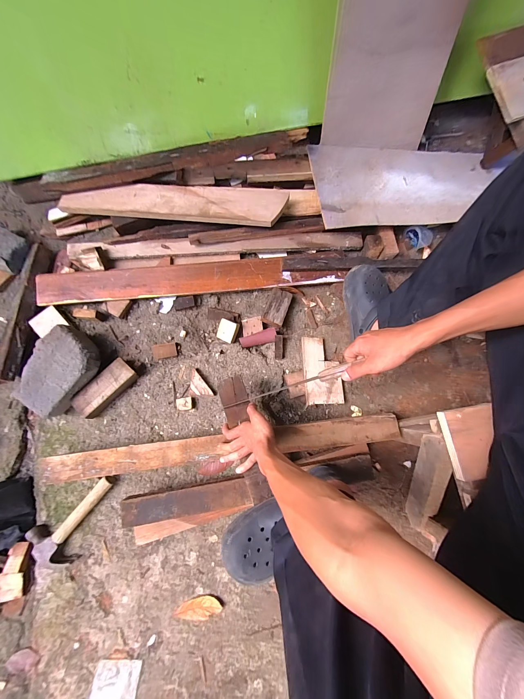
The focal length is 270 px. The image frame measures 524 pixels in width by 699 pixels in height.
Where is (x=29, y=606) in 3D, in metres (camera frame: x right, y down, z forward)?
(-0.534, 0.589, 0.610)

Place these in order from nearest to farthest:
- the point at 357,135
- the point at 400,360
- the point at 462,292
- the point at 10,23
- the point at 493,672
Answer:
1. the point at 493,672
2. the point at 400,360
3. the point at 462,292
4. the point at 10,23
5. the point at 357,135

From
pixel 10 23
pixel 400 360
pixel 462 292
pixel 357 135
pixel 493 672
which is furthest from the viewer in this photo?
pixel 357 135

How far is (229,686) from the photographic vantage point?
58.0 cm

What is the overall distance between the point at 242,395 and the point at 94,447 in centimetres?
41.7

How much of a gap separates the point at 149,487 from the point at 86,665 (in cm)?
37.3

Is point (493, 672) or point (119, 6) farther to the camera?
point (119, 6)

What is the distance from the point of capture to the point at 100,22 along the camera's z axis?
1.916ft

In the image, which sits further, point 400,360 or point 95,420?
point 95,420

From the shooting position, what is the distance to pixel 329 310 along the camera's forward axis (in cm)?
76.4

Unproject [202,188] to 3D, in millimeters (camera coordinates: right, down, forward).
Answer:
(-161, -436, 718)

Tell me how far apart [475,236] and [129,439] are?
2.768 ft

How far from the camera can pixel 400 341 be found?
39.7 centimetres

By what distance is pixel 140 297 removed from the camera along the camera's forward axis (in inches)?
28.36

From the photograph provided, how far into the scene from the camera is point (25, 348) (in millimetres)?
696

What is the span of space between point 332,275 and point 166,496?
68.6 centimetres

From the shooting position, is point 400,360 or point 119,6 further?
point 119,6

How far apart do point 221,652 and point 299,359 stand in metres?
0.692

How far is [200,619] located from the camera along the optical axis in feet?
1.959

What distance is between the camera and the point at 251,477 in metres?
0.561

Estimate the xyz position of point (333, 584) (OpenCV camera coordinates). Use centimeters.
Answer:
(6.3, 20.8, 23.5)

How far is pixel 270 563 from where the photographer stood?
0.467 metres

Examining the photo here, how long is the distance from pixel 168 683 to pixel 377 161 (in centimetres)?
142.5
